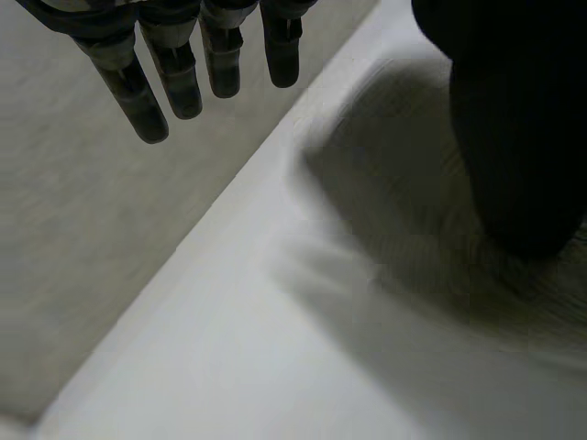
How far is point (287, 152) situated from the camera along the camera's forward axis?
0.486 m

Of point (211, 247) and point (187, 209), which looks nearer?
point (211, 247)

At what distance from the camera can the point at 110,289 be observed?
58.9 cm

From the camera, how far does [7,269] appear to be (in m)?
0.530

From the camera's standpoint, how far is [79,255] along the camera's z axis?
56.4 cm

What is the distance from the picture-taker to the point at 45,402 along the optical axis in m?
0.578

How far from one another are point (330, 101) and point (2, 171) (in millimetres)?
475

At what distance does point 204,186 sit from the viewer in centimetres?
62.2

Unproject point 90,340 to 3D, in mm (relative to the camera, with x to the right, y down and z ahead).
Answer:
(-337, 194, 589)

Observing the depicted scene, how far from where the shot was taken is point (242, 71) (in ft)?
2.018

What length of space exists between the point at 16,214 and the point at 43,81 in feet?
0.650

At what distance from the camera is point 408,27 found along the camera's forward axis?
1.433ft

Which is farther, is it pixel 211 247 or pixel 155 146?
pixel 155 146

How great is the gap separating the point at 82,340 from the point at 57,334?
0.123 feet

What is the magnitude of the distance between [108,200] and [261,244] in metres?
0.345

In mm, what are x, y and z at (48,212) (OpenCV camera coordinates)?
(-371, -16, 538)
